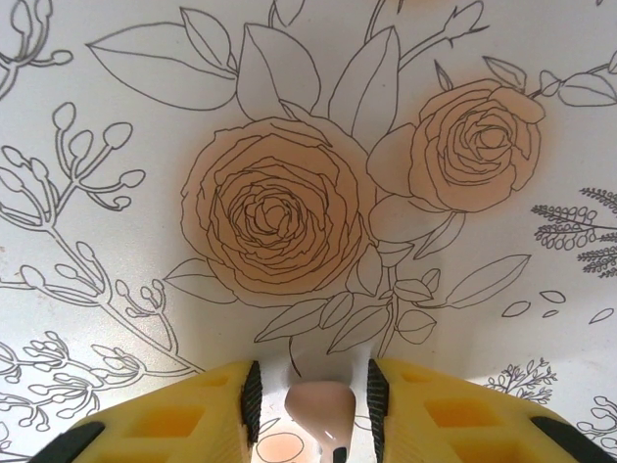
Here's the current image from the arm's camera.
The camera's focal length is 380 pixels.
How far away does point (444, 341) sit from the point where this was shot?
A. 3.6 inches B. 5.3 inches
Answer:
A.
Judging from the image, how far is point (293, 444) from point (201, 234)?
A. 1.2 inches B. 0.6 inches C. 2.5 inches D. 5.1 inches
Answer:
C.
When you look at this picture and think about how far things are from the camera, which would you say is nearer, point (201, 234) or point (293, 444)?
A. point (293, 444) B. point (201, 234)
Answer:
B.
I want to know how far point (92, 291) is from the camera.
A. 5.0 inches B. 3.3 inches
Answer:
B.
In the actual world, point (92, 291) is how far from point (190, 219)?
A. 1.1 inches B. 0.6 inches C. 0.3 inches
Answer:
A.
